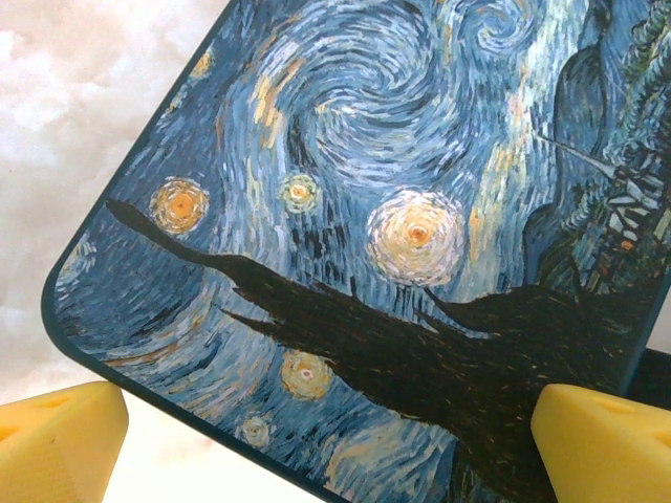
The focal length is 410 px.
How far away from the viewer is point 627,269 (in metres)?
0.101

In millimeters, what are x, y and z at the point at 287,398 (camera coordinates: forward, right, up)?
(98, -10, -34)

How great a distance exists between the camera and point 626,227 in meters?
0.103

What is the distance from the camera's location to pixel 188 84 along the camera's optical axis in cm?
11.3

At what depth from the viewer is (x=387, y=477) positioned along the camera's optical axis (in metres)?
0.095

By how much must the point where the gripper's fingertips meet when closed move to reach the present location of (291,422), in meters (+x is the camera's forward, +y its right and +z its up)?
(0.004, -0.009, -0.006)

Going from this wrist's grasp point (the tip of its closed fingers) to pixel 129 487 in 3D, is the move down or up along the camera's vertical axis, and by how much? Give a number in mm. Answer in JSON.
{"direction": "down", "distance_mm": 54}

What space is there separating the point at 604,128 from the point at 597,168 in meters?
0.011

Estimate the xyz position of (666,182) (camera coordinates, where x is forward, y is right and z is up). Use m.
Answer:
(0.104, 0.086, 0.018)

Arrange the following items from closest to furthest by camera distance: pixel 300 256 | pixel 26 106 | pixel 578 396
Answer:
pixel 578 396
pixel 300 256
pixel 26 106

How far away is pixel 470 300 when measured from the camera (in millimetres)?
101

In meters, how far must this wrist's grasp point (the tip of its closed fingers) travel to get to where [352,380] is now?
0.008

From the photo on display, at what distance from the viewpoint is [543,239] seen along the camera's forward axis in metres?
0.103

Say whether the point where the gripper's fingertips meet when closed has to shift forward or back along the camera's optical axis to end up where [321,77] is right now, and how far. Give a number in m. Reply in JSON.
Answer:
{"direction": "forward", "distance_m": 0.018}

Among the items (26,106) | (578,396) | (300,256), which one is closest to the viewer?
(578,396)

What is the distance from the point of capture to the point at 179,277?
0.344ft

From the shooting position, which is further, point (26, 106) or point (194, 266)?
point (26, 106)

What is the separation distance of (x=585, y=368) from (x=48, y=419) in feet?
0.371

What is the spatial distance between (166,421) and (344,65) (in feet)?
0.466

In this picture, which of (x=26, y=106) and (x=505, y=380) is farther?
(x=26, y=106)

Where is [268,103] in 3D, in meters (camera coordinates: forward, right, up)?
(0.111, -0.016, 0.041)

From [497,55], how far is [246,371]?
10.6 centimetres

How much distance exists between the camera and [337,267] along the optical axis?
4.08 inches

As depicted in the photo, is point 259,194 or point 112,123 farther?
point 112,123

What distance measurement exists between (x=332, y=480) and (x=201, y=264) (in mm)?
61

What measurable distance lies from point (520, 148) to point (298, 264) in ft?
0.214

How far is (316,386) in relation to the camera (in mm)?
99
